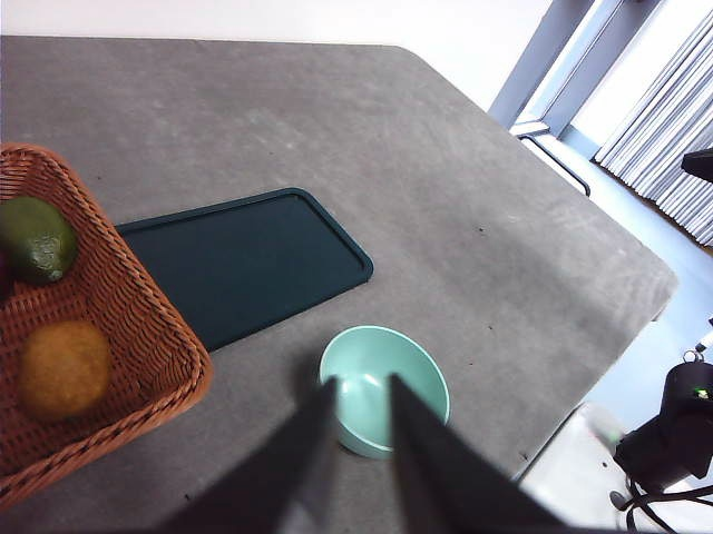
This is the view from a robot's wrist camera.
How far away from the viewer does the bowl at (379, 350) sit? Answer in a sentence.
I'd say 48.3 cm.
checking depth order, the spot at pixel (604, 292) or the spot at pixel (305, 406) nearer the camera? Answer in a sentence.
That would be the spot at pixel (305, 406).
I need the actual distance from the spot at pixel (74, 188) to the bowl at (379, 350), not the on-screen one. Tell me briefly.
30.4 cm or so.
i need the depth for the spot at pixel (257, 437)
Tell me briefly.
Close to 41.2 cm.
